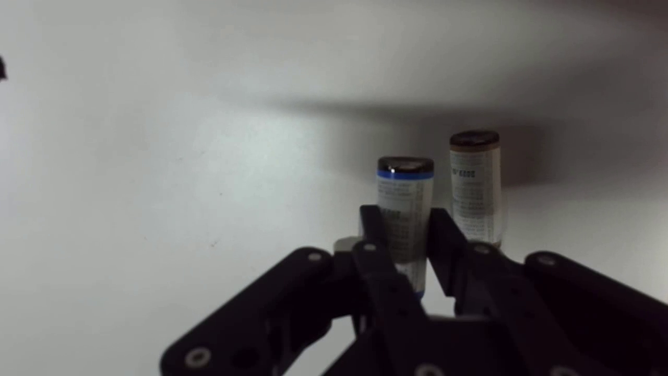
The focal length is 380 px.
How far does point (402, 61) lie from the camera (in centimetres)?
19.7

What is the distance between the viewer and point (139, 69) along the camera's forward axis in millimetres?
210

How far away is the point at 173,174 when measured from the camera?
0.23 metres

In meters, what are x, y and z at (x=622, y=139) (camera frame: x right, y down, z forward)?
(0.149, -0.026, 0.200)

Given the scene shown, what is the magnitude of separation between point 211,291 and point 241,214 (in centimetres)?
6.1

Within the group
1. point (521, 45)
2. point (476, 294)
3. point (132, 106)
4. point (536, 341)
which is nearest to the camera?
point (536, 341)

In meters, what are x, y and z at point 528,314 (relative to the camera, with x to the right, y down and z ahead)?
(0.045, 0.029, 0.090)

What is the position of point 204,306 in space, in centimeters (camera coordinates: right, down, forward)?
(-9.0, 7.9, 25.9)

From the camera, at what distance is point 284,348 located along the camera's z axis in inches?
4.00

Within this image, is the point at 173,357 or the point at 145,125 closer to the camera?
the point at 173,357

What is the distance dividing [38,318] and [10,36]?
0.19m

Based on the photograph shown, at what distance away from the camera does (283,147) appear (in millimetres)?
218

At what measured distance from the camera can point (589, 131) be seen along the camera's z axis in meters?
0.20

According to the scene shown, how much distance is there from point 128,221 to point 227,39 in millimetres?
130

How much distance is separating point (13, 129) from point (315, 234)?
190mm

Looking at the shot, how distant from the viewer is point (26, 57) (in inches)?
8.40

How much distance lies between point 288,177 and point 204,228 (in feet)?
0.21

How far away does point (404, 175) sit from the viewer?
15.5 cm

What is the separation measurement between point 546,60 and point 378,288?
159 millimetres

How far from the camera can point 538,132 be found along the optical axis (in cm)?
20.3

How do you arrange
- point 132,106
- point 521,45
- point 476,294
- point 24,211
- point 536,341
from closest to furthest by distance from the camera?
point 536,341
point 476,294
point 521,45
point 132,106
point 24,211

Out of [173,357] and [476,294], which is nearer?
[173,357]
